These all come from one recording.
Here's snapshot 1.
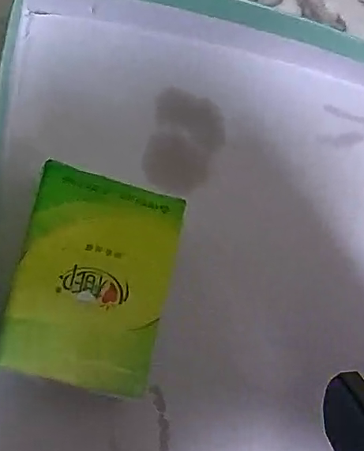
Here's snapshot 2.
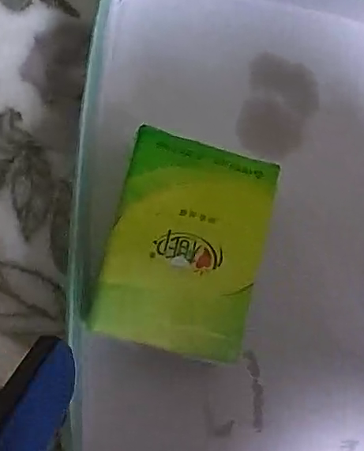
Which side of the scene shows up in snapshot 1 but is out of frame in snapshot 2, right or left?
Right

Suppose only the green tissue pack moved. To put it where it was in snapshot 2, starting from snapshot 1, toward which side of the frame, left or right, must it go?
Right

